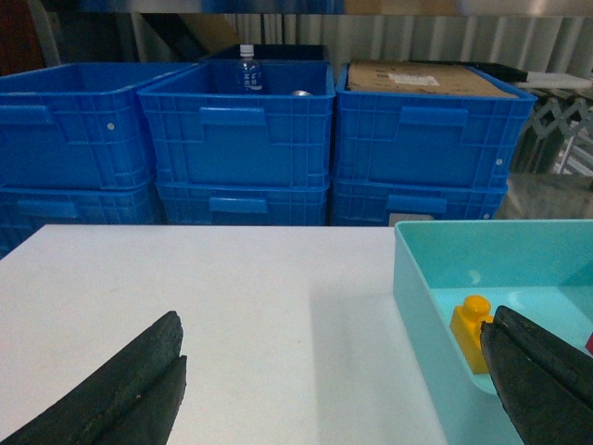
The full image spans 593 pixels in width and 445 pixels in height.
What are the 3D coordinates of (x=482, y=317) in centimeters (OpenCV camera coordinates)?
(17.7, 8.5, 37.6)

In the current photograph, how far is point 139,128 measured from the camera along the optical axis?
61.4cm

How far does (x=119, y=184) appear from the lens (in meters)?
0.626

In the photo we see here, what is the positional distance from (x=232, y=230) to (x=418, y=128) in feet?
1.168

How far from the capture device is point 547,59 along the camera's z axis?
1901 mm

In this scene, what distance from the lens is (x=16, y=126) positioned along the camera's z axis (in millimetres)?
581

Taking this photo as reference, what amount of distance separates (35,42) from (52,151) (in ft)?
1.809

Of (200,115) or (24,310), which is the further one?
(200,115)

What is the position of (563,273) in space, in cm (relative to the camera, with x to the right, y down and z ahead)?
(34.5, 5.3, 49.9)

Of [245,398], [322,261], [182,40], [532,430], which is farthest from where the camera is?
[182,40]

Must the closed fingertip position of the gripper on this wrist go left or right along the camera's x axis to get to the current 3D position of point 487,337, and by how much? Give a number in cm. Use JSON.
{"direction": "right", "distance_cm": 4.0}

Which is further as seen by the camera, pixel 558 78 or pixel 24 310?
pixel 558 78

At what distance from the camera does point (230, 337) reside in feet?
1.407

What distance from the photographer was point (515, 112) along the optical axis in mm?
602

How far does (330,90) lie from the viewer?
627mm

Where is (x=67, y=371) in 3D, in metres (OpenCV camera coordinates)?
(-0.246, 0.143, 0.388)

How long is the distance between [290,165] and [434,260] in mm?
290

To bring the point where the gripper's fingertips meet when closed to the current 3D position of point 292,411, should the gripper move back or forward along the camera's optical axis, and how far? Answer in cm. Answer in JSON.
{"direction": "forward", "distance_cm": 24.9}

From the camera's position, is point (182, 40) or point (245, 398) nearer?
point (245, 398)

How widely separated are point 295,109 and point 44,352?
0.458 metres

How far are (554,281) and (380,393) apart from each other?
1.019 ft

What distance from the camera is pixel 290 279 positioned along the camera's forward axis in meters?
0.523

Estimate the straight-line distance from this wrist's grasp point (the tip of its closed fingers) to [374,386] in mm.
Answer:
309

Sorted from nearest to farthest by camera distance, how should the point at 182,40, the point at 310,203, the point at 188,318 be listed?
the point at 188,318
the point at 310,203
the point at 182,40

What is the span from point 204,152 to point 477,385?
533 mm

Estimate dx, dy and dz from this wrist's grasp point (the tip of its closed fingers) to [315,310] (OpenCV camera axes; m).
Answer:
(0.004, 0.073, 0.369)

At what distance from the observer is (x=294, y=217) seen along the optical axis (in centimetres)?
69.1
